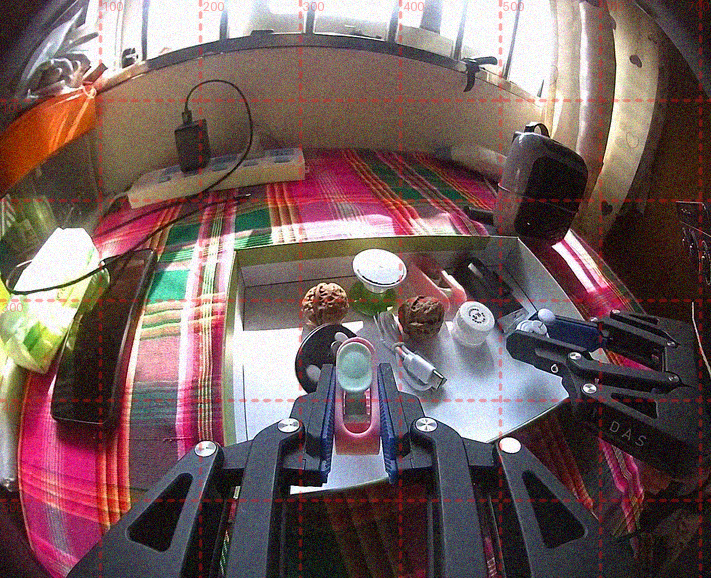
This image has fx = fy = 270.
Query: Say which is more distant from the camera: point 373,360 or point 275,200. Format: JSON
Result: {"answer": "point 275,200"}
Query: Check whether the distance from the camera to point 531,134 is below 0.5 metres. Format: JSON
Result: {"answer": true}
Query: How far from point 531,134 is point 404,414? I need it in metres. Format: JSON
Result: {"answer_m": 0.298}
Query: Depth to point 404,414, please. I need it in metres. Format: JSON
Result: {"answer_m": 0.086}
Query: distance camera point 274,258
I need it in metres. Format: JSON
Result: {"answer_m": 0.178}
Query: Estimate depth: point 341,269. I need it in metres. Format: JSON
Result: {"answer_m": 0.195}
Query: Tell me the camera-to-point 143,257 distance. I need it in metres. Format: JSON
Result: {"answer_m": 0.186}
